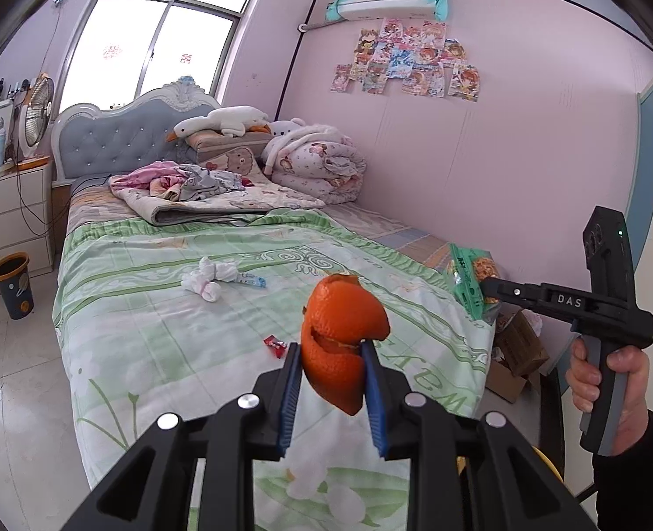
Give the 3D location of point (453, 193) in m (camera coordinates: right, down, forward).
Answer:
(0.814, -0.473, 1.558)

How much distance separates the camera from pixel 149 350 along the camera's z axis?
297mm

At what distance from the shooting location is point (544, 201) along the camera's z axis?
1176 mm

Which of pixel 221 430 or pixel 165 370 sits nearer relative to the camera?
pixel 221 430

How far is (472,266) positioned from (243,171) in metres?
1.656

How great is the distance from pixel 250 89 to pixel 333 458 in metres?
2.698

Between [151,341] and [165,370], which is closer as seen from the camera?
[165,370]

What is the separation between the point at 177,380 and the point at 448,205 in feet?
5.672

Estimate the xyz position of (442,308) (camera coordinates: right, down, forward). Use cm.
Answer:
(30.5, 11.0, 65.4)

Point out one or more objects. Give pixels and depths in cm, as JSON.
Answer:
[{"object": "bed", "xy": [163, 336], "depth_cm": 33.3}]

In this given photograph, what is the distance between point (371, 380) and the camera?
0.287 ft

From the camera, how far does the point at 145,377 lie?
10.02 inches

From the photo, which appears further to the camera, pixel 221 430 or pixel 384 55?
pixel 384 55

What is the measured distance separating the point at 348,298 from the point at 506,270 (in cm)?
168.8

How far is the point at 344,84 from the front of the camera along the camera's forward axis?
1.887m

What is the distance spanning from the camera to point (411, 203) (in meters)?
1.762

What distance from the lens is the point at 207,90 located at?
1881 mm

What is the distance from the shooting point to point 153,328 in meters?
0.338
